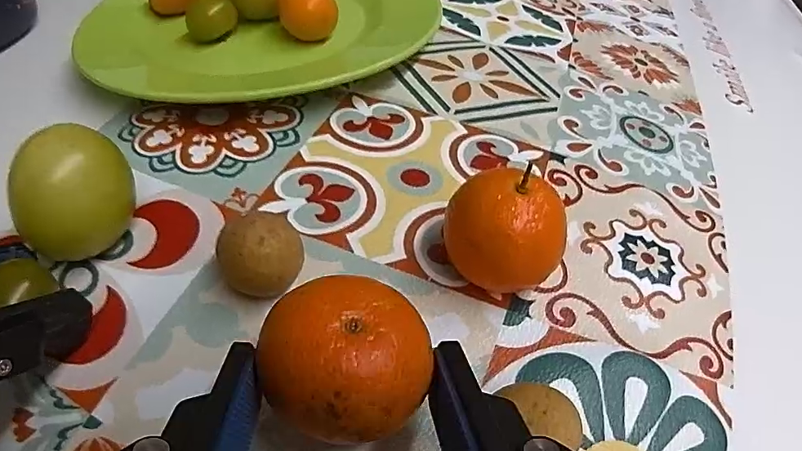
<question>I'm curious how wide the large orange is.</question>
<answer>1.6 inches.</answer>
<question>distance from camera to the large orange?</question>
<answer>4.1 inches.</answer>
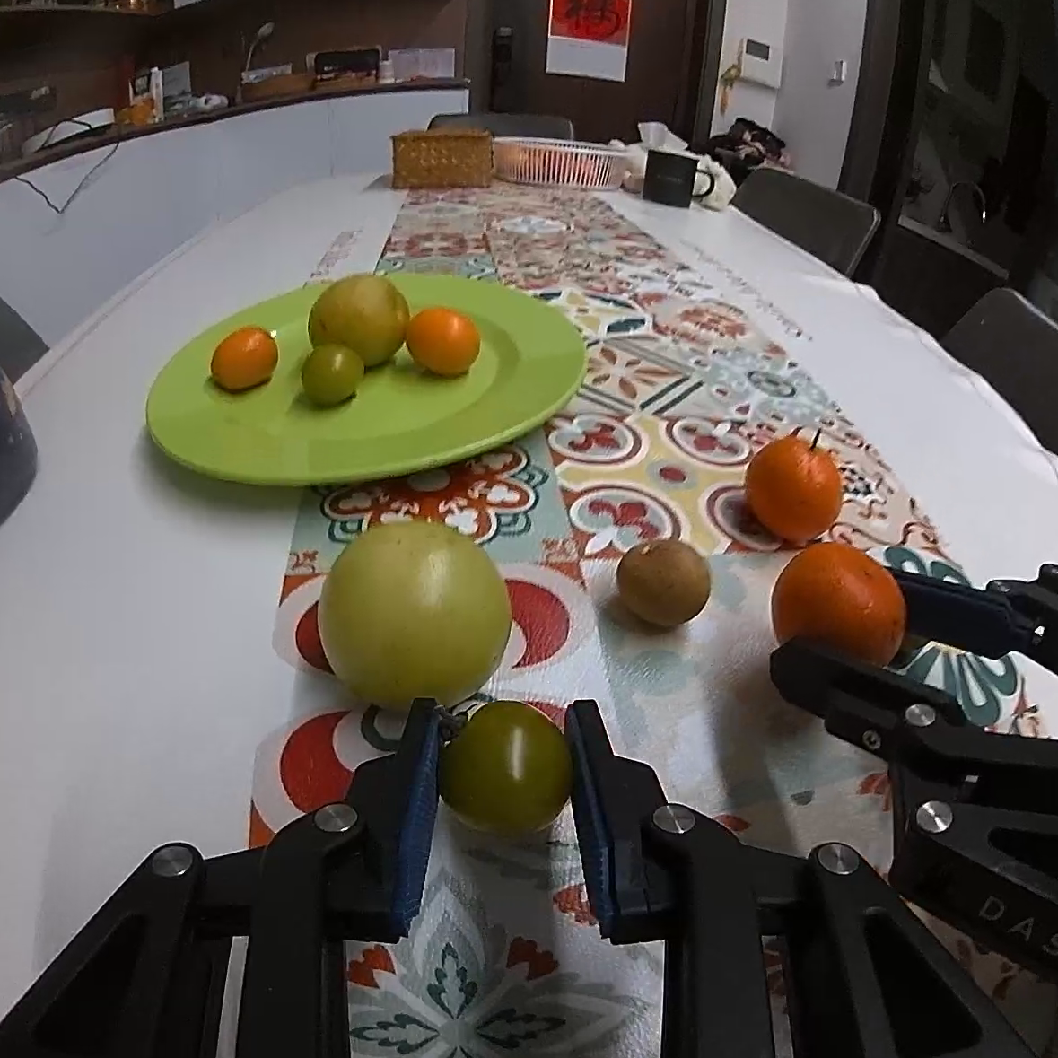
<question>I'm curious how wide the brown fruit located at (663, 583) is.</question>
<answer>1.1 inches.</answer>
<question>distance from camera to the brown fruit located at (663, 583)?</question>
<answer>6.0 inches.</answer>
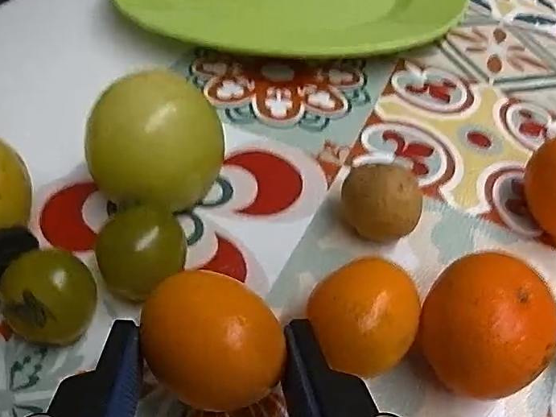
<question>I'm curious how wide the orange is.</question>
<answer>1.4 inches.</answer>
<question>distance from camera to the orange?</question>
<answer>4.0 inches.</answer>
